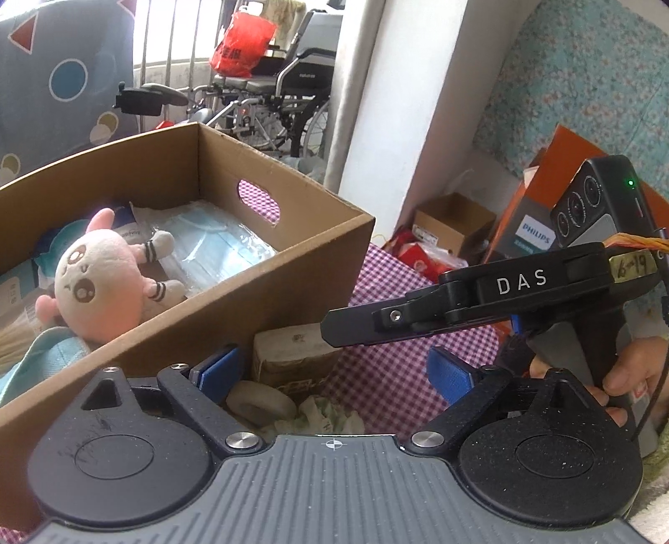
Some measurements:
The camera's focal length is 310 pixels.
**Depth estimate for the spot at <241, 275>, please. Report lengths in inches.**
6.3 inches.

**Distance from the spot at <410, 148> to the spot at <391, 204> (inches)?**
8.6 inches.

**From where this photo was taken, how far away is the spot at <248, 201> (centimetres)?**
35.4 centimetres.

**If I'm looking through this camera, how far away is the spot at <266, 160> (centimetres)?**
28.9 centimetres.

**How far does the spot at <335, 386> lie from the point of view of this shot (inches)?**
9.8 inches.

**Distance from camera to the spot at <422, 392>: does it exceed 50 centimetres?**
Nope.

